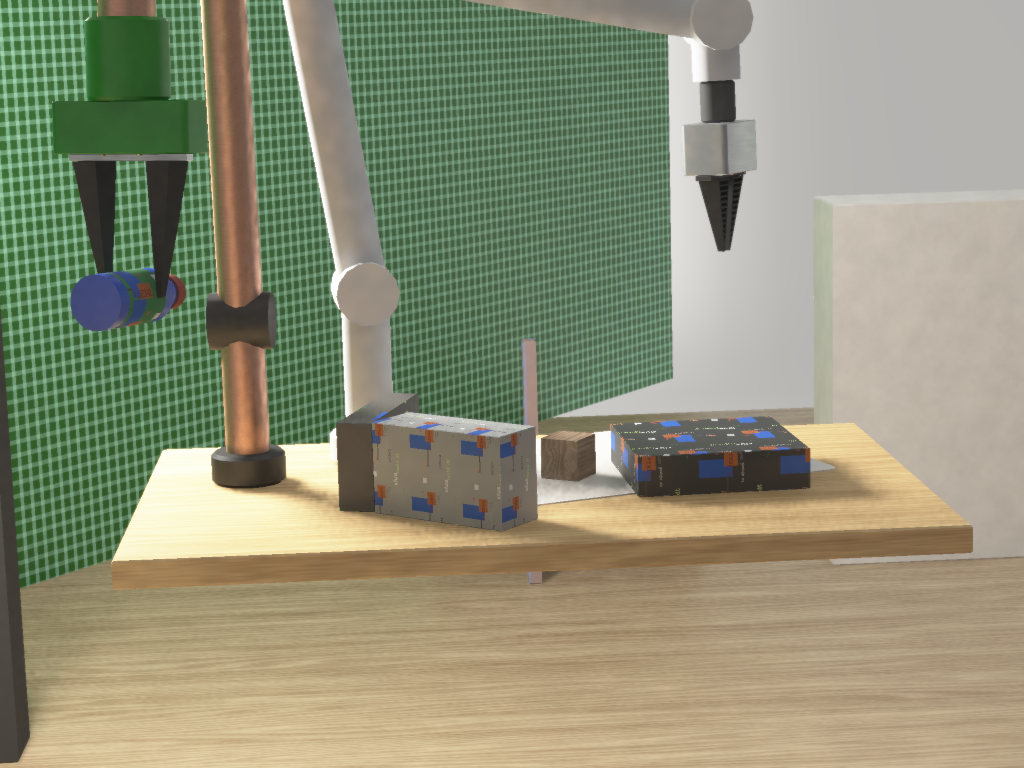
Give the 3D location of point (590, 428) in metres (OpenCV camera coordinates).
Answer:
(0.247, 0.140, 6.829)

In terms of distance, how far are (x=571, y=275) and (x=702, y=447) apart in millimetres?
4785

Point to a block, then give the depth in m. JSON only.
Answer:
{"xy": [568, 456], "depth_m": 2.344}

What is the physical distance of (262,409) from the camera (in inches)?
93.33

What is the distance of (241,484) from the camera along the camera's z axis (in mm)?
2357

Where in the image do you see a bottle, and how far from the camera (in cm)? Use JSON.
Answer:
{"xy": [123, 299], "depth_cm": 175.3}

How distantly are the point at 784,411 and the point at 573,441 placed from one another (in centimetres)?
475.1

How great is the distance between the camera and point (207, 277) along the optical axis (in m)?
5.587

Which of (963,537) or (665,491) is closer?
(963,537)

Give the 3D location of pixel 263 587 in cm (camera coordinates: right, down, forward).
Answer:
(-58.1, 47.6, 507.3)

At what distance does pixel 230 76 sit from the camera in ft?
7.498

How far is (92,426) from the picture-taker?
5280 mm

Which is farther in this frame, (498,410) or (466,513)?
(498,410)

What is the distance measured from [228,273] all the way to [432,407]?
13.567 feet

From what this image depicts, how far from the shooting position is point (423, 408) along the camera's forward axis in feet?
21.081

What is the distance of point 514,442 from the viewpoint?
2.144 meters

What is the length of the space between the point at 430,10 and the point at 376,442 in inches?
167.23

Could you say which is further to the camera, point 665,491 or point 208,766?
point 208,766

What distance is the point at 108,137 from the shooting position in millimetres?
1784
